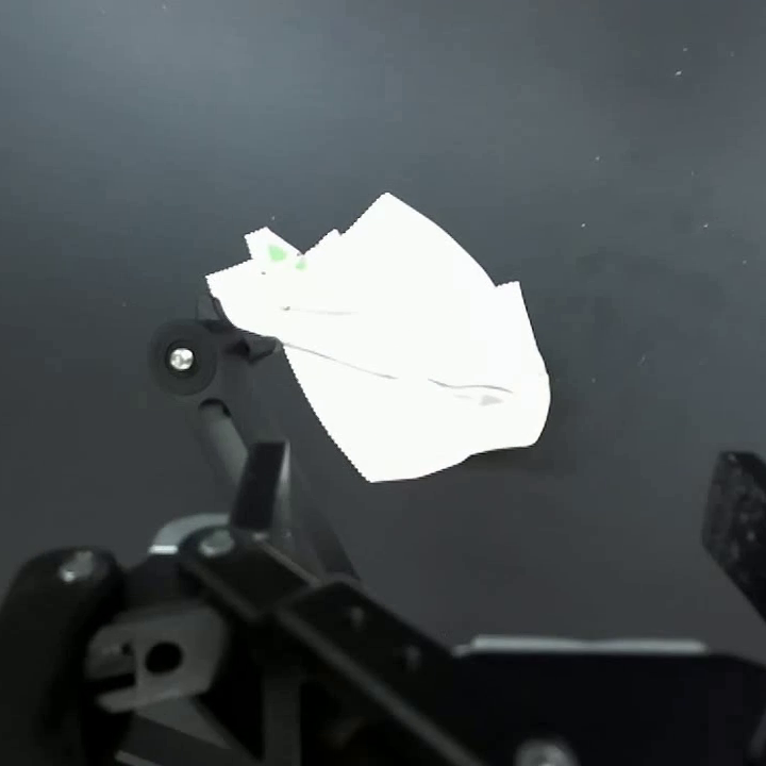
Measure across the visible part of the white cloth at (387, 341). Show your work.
Actual size: about 13.1 cm
Edge pixels: (311, 406), (478, 265)
Size in the image = sqrt((478 - 311)^2 + (406 - 265)^2) = 219 px
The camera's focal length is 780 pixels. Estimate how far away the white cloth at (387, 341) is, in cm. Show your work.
Distance = focal length * actual size / size in the image = 780 * 13.1 / 219 = 46.7 cm
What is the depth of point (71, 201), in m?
0.498
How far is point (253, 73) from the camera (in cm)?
47.4
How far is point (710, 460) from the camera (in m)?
0.440
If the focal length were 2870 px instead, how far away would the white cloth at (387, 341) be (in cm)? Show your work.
Distance = focal length * actual size / size in the image = 2870 * 13.1 / 219 = 171.7 cm
